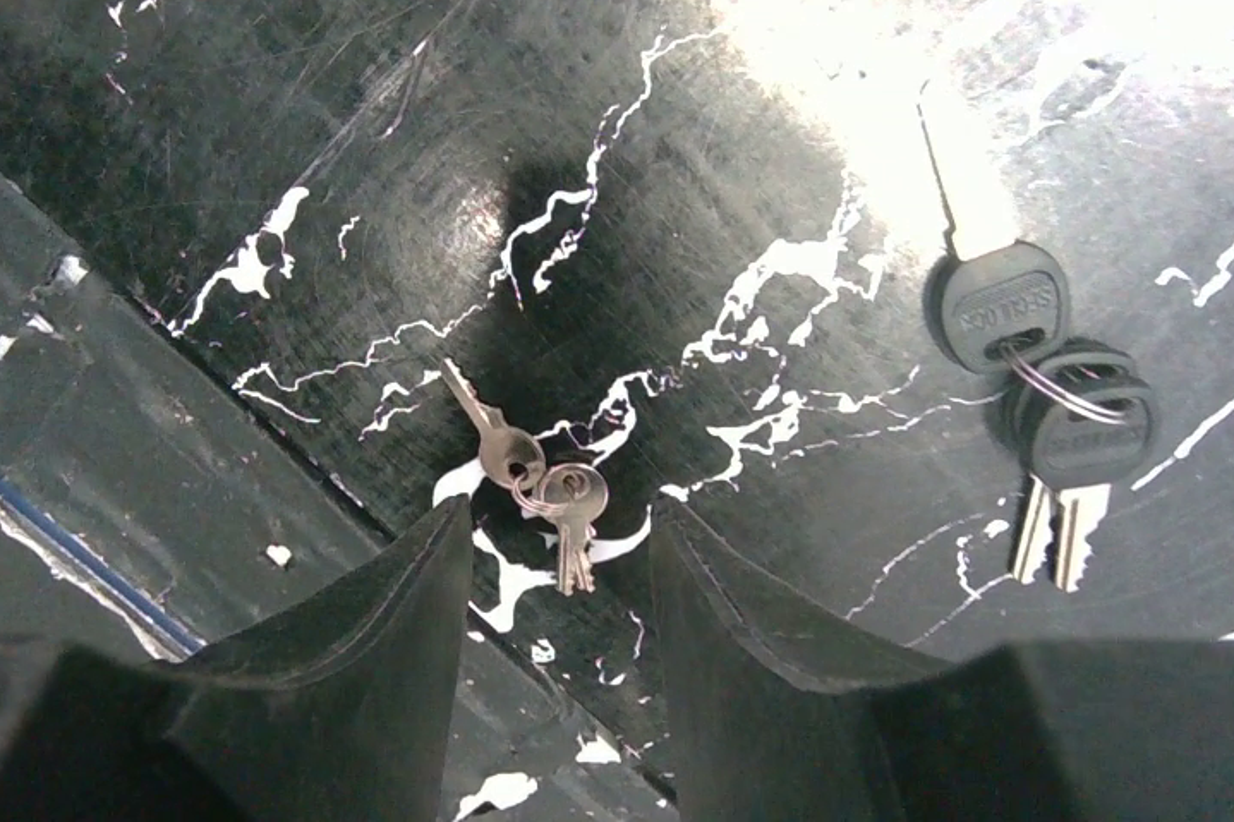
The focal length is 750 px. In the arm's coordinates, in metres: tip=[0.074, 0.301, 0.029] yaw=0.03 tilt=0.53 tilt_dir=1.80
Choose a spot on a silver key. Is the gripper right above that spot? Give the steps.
Silver key: at (568, 495)
Going straight down, the gripper lands at: (537, 479)
Offset right in the image ≈ 0.007 m
Offset up in the image ≈ -0.003 m
Image right, in the arm's axes = (cos(yaw), sin(yaw)) = (cos(0.03), sin(0.03)) = (1.000, 0.030)
Image up, in the arm's axes = (-sin(yaw), cos(yaw)) = (-0.030, 1.000)
Move = offset right × image right + offset up × image up = 0.007 × (1.000, 0.030) + (-0.003) × (-0.030, 1.000) = (0.007, -0.003) m
Goal = tip + move = (0.074, 0.301) + (0.007, -0.003) = (0.081, 0.298) m
Length of the move = √(0.007² + (-0.003)²) = 0.008 m
Lined up (within 0.02 m)? 0.008 < 0.02, so yes
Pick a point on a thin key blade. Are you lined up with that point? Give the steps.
Thin key blade: at (1083, 503)
Going straight down, the gripper lands at: (537, 479)
Offset right in the image ≈ 0.113 m
Offset up in the image ≈ 0.000 m
Image right, in the arm's axes = (cos(yaw), sin(yaw)) = (cos(0.03), sin(0.03)) = (1.000, 0.030)
Image up, in the arm's axes = (-sin(yaw), cos(yaw)) = (-0.030, 1.000)
Move = offset right × image right + offset up × image up = 0.113 × (1.000, 0.030) + 0.000 × (-0.030, 1.000) = (0.113, 0.003) m
Goal = tip + move = (0.074, 0.301) + (0.113, 0.003) = (0.187, 0.304) m
Length of the move = √(0.113² + 0.003²) = 0.113 m
Lined up (within 0.02 m)? 0.113 ≥ 0.02, so no
